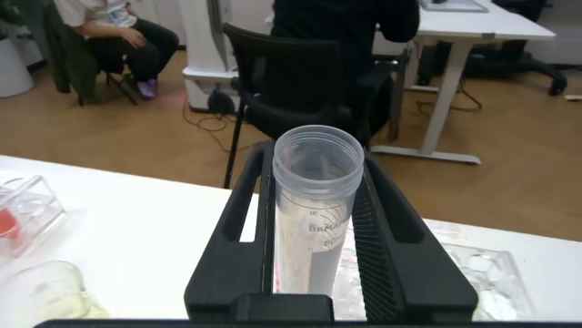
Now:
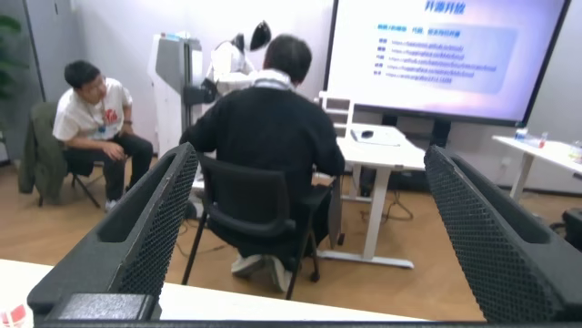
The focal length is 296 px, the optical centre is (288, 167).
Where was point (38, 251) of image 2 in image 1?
[87, 148]
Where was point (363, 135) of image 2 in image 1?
[434, 1]
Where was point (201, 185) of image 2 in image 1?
[236, 74]
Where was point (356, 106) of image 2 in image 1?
out of view
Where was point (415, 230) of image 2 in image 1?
[483, 122]
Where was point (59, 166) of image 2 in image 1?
[88, 62]
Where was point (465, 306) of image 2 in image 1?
[542, 207]
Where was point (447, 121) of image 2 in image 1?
out of view
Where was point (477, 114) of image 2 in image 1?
out of view
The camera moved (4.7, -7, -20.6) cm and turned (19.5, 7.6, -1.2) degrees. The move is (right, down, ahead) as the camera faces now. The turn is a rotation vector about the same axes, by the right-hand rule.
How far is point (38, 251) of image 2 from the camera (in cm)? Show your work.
In image 1: (87, 148)
Lens distortion: small
Without the rotation = (87, 148) rotated by (-19.5, -7.6, 1.2) degrees = (14, 249)
Disparity in x = 14 − 38 = -24 px
Pixels from centre = 14 − 288 = -274 px
Depth = (focal length × move right − pixels from centre × move ahead) ÷ disparity = (296 × 4.7 − (-274) × (-20.6)) ÷ (-24) = (1391.2 − 5644.4) ÷ (-24) = -4253.2 ÷ (-24) = 177.2 cm
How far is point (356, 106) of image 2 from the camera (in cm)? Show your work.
In image 1: out of view, so can't triangulate
Depth ≈ 291.9 cm
